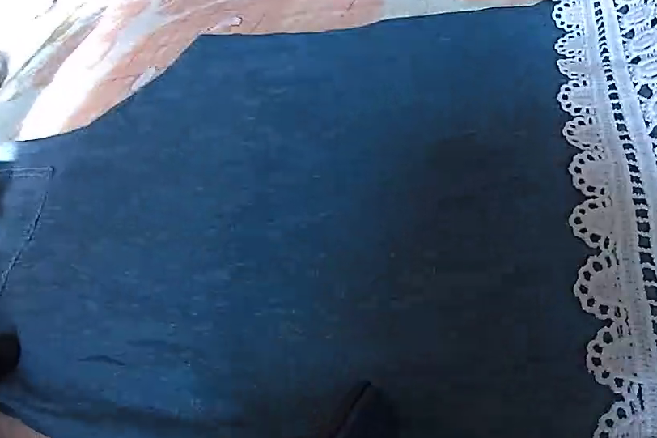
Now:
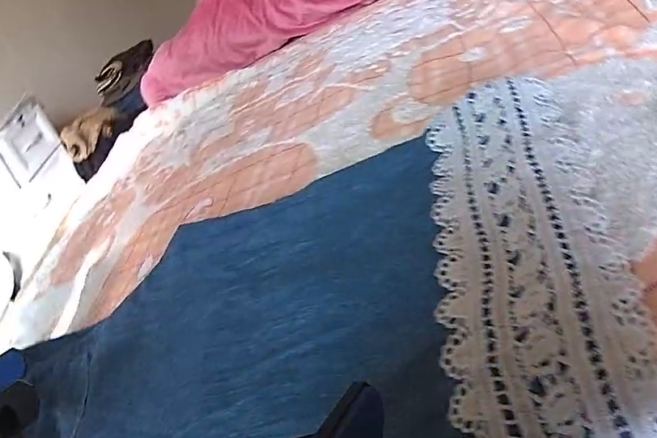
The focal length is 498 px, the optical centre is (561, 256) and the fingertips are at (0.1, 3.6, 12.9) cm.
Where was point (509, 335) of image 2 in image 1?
out of view
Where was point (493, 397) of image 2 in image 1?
[653, 358]
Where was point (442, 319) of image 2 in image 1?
[579, 231]
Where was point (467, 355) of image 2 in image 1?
[612, 290]
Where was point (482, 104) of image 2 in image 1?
out of view
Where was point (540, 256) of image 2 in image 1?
out of view
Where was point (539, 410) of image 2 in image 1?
out of view
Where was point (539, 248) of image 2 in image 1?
out of view
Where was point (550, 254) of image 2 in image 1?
out of view
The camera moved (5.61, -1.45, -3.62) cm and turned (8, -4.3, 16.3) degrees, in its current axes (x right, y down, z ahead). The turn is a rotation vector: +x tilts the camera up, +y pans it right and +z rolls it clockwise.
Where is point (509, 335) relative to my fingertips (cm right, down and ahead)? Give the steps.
In image 1: out of view, so can't triangulate
Estimated depth: about 15.9 cm
Right of the camera = (x - centre x) * depth / focal length = (509 - 561) * 15.9 / 498 = -1.7 cm
Down from the camera = (y - centre y) * depth / focal length = (335 - 256) * 15.9 / 498 = 2.5 cm
From the fingertips = (right, down, depth) - fingertips = (-1.7, 2.5, 15.9) - (0.1, 3.6, 12.9) = (-1.8, -1.1, 3.0) cm
Is that point where the fingertips would close? no
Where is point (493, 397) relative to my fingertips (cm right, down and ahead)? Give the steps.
In image 1: (653, 358)
Lens distortion: small
With the camera's turn undone = (653, 358) rotated by (-8, 4.3, -16.3) degrees = (733, 397)
Shift in x = 733 - 493 = 240 px
Pixels from centre = 733 - 561 = 172 px
Depth = (focal length * move right - pixels from centre * move ahead) / shift = (498 * 5.61 - 172 * (-3.62)) / 240 = (2793.78 - (-622.64)) / 240 = 3416.42 / 240 = 14.2 cm
Right of the camera: about -2.0 cm
Down from the camera: about 4.2 cm
From the fingertips = (right, down, depth) - fingertips = (-2.0, 4.2, 14.2) - (0.1, 3.6, 12.9) = (-2.1, 0.6, 1.3) cm
Is that point where the fingertips would close? maybe
